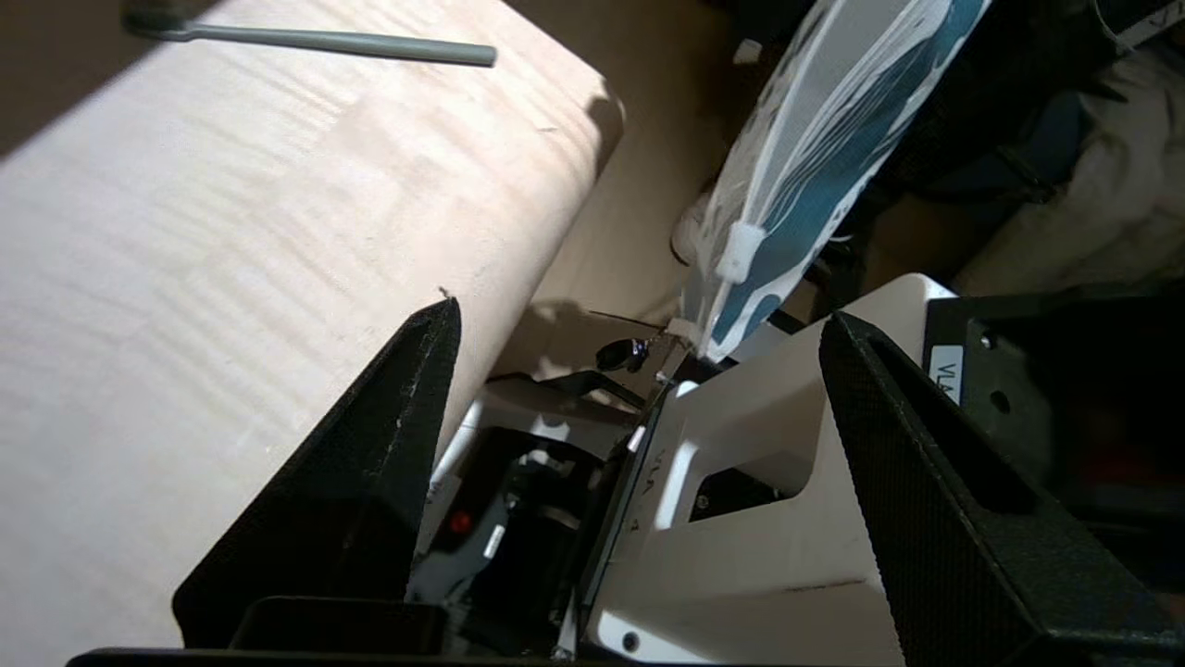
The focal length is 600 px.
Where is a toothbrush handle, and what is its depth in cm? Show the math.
Pixel: (347, 43)
Opposite edges: (193, 27), (495, 57)
Apparent size = sqrt((495 - 193)**2 + (57 - 27)**2) = 303 px
Actual size ~ 15.0 cm
Depth = focal length * actual size / apparent size = 600 * 15.0 / 303 = 29.7 cm
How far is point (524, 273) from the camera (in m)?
0.327
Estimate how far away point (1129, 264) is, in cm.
122.5
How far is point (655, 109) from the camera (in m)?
1.460
